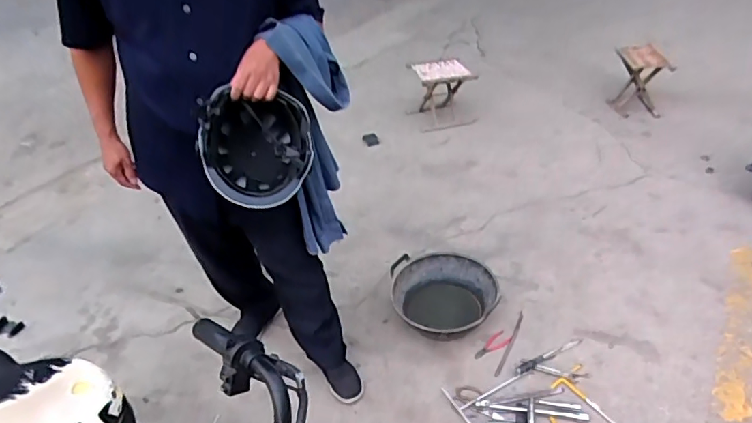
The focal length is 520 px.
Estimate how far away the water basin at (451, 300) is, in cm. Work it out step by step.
Opposite edges: (391, 295), (500, 295)
Actual span across the line of sight ≈ 38.7 cm
Apparent span = 500 − 391 = 109 px
Distance from the camera = focal length × actual span / apparent span = 520 × 38.7 / 109 = 184.6 cm
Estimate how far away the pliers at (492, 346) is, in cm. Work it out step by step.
Opposite edges: (474, 354), (510, 338)
Actual span across the line of sight ≈ 13.5 cm
Apparent span = √((510 − 474)² + (354 − 338)²) = 39 px
Distance from the camera = focal length × actual span / apparent span = 520 × 13.5 / 39 = 180.0 cm
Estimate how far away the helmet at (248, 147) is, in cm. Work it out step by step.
Opposite edges: (280, 90), (280, 206)
Actual span across the line of sight ≈ 24.9 cm
Apparent span = 206 − 90 = 116 px
Distance from the camera = focal length × actual span / apparent span = 520 × 24.9 / 116 = 111.6 cm
